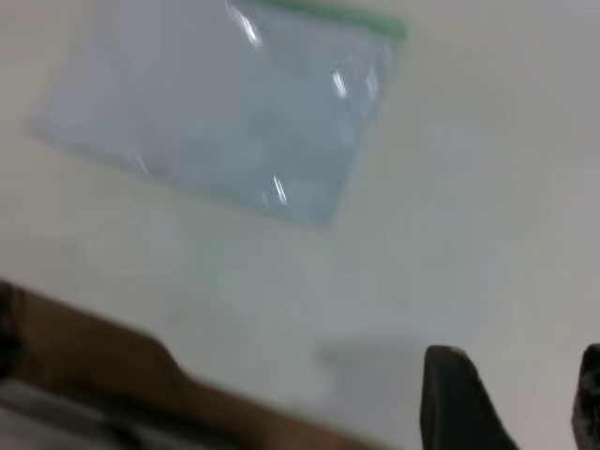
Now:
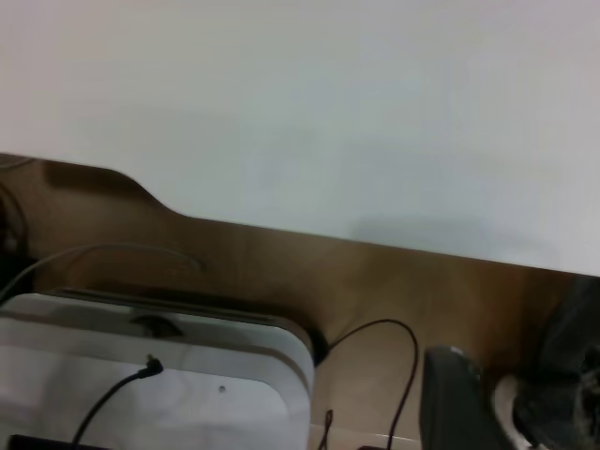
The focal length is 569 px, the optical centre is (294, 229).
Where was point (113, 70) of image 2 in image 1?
[173, 270]
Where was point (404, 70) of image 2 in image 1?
[375, 317]
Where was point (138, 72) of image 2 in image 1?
[190, 275]
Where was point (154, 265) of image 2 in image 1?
[132, 383]
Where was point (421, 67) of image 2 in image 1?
[387, 317]
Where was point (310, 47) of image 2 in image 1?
[314, 286]
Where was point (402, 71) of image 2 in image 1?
[374, 317]
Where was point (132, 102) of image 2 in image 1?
[180, 295]
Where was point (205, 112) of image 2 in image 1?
[230, 314]
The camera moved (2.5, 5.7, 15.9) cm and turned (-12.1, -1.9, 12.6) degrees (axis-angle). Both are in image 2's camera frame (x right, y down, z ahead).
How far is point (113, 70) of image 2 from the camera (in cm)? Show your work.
Same point in image 1: (173, 270)
Lens distortion: small
Corrected for the turn = (173, 270) rotated by (12.1, 1.9, -12.6) degrees = (191, 174)
Disparity in y = 174 − 70 = 104 px
Pixels from centre = 174 − 229 = -55 px
Depth = (focal length × move down − pixels from centre × move ahead) ÷ disparity = (569 × 5.7 − (-55) × 15.9) ÷ 104 = (3243.3 − (-874.5)) ÷ 104 = 4117.8 ÷ 104 = 39.6 cm
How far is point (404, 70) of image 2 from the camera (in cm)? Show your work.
Same point in image 1: (375, 317)
Lens distortion: small
Corrected for the turn = (375, 317) rotated by (12.1, 1.9, -12.6) degrees = (398, 175)
Disparity in y = 175 − 70 = 105 px
Pixels from centre = 175 − 229 = -54 px
Depth = (focal length × move down − pixels from centre × move ahead) ÷ disparity = (569 × 5.7 − (-54) × 15.9) ÷ 105 = (3243.3 − (-858.6)) ÷ 105 = 4101.9 ÷ 105 = 39.1 cm
